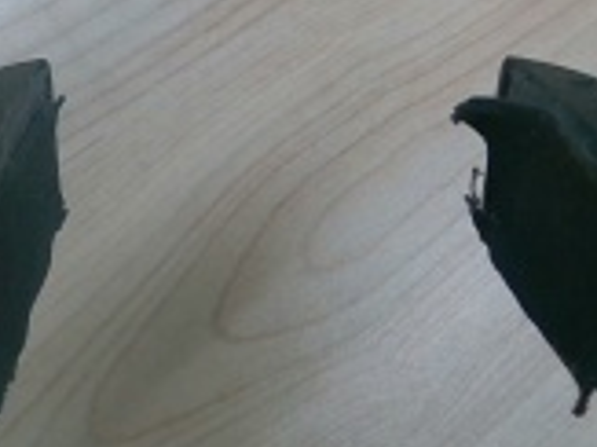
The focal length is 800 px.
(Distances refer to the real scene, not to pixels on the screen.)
- d(pixel (525, 45), pixel (16, 86)): 5 in.
- 3D dist pixel (532, 228) to pixel (71, 221): 3 in.
- depth at pixel (97, 291): 6 in.
- distance from camera to pixel (232, 166): 6 in.
- measured depth of pixel (71, 221): 6 in.
